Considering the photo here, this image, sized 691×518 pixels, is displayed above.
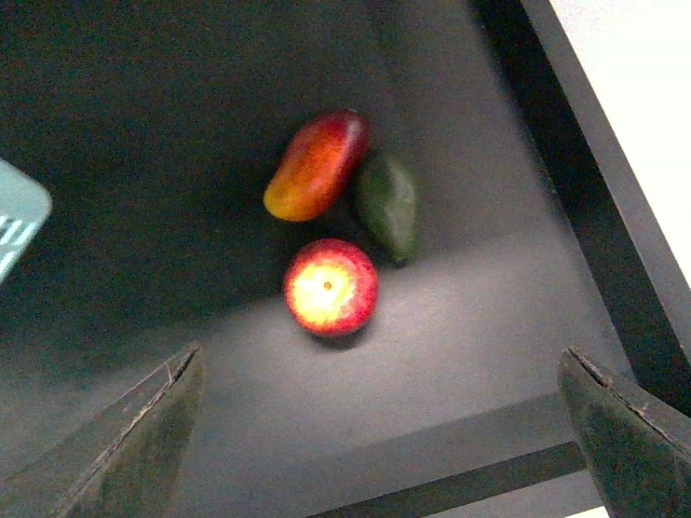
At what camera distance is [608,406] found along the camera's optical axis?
0.082m

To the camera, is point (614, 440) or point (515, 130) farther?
point (515, 130)

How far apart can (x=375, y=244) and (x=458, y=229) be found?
0.283ft

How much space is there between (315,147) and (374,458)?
28.1 cm

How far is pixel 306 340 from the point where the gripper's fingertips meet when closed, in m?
0.299

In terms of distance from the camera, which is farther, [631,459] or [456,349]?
[456,349]

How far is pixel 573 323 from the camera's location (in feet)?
1.291

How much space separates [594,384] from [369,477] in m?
0.317

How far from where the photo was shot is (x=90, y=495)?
62mm

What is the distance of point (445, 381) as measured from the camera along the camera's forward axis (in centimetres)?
38.1

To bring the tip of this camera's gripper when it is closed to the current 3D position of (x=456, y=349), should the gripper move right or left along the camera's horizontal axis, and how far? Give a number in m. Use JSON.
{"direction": "right", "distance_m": 0.092}

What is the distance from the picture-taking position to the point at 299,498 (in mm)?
359

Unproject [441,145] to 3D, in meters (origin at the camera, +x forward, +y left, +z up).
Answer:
(0.457, -0.101, 0.127)

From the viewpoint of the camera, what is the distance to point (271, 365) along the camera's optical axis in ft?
1.276

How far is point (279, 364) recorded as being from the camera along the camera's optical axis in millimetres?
389

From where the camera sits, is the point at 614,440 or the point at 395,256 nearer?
the point at 614,440

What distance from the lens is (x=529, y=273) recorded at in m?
0.411

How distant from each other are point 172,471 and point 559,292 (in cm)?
39.8

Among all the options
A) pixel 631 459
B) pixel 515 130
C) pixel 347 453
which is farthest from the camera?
pixel 515 130

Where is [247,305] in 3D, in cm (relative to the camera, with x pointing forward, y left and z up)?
(40.7, 9.3, -3.9)

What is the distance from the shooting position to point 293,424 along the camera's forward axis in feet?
1.231

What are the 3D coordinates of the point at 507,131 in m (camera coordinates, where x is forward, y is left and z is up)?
(0.462, -0.175, 0.144)

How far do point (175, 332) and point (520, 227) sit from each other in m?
0.352

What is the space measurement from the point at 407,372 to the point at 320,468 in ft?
0.364

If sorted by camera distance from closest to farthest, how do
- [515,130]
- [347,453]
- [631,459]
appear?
[631,459] < [347,453] < [515,130]

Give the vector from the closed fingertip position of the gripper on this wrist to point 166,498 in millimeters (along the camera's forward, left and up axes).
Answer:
(-18, 43, -23)

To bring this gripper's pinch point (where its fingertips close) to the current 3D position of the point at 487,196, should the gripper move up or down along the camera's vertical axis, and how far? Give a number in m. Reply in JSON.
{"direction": "up", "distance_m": 0.091}
